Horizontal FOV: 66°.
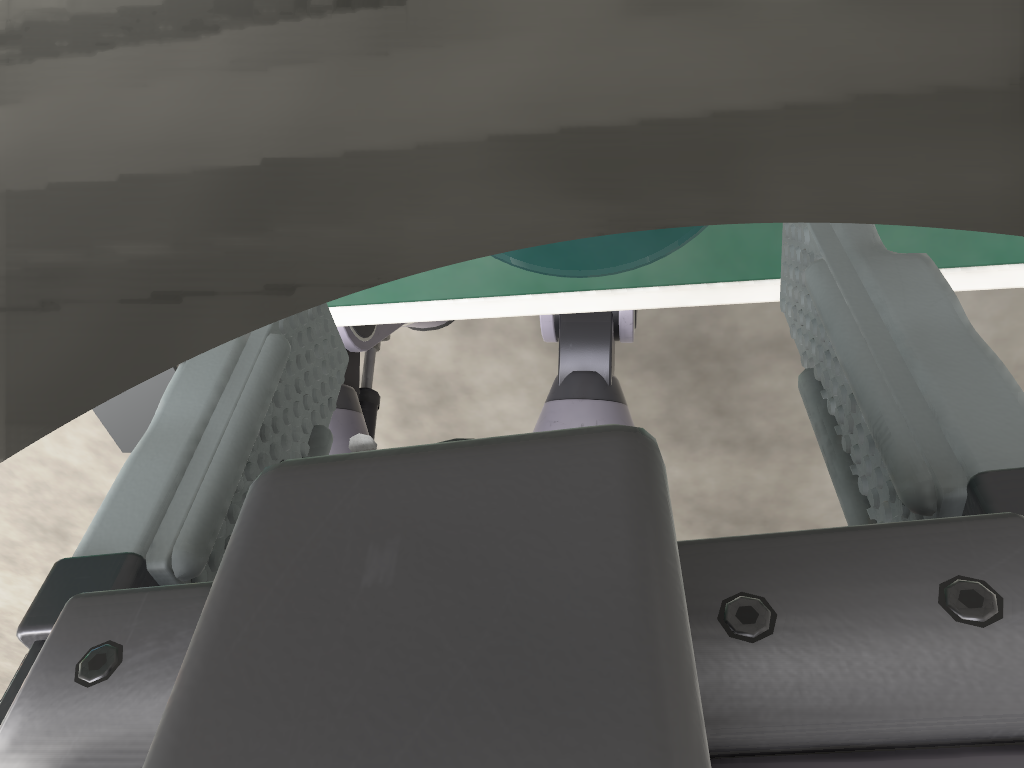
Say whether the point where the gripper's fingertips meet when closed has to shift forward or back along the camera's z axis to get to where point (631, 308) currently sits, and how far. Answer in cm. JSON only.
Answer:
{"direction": "forward", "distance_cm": 18.3}

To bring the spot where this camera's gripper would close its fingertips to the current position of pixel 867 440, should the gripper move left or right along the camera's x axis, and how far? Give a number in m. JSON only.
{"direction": "right", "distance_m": 0.042}

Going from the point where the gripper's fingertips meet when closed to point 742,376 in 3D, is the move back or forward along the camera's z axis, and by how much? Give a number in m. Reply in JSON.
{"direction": "forward", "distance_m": 1.277}

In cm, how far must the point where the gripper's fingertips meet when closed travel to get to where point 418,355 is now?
136.8

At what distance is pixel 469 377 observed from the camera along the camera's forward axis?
1.530 meters

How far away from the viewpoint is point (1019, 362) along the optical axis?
4.364 feet

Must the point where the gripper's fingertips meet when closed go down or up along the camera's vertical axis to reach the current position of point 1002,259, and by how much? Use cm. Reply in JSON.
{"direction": "up", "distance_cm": 2.6}

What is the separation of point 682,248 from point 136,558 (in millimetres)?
258

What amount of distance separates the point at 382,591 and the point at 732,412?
1.508m

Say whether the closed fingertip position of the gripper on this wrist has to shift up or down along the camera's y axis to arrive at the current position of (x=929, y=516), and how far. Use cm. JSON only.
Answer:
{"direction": "down", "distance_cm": 3.6}

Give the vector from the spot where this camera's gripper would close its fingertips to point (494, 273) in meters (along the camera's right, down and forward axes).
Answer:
(-0.014, -0.026, 0.180)

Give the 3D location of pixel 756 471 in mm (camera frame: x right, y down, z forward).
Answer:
(495, 177, 1589)

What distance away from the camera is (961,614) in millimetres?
63

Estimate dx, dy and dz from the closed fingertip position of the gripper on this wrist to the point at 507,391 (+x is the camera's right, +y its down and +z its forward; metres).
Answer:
(-0.016, 0.036, 1.384)

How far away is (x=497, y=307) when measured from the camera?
34.9cm

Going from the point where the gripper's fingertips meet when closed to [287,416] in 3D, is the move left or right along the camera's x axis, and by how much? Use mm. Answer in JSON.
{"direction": "left", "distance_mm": 46}

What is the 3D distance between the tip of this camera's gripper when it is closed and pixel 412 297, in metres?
0.202

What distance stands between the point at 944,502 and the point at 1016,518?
16mm

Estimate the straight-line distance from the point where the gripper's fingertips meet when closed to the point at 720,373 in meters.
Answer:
1.333

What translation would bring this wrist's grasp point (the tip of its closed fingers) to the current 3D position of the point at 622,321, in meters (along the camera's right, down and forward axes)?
(0.108, -0.043, 0.659)
